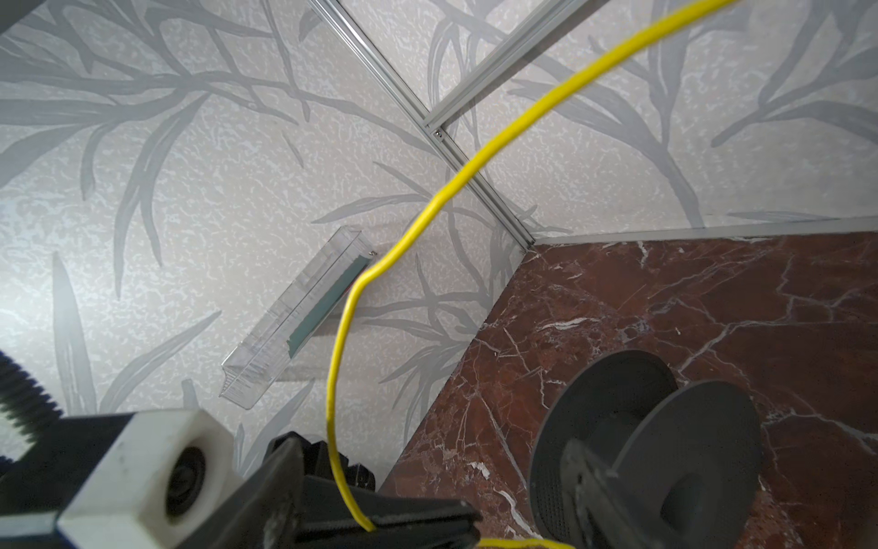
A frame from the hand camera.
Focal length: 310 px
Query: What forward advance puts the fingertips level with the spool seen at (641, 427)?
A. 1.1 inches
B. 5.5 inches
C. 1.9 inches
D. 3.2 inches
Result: D
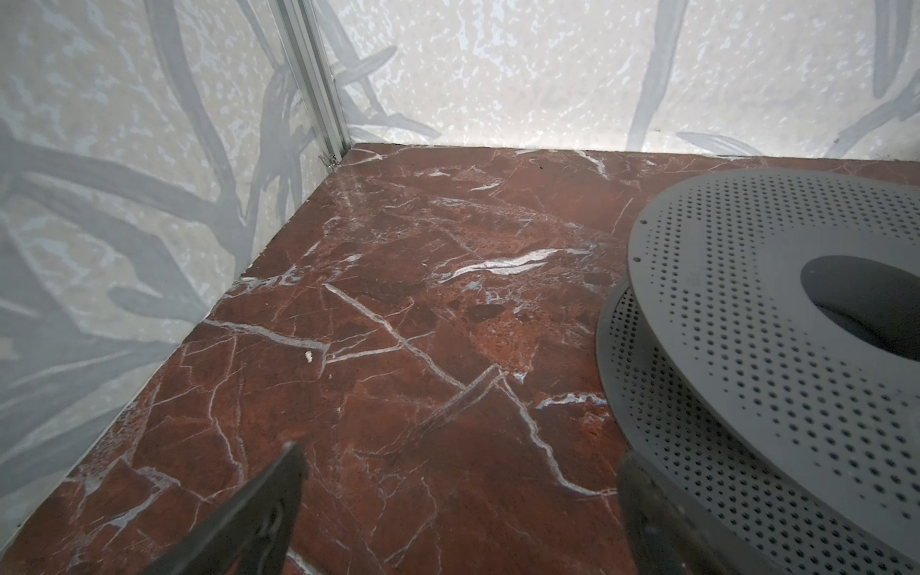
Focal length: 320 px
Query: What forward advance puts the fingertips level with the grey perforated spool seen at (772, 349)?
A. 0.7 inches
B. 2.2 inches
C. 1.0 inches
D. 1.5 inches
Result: D
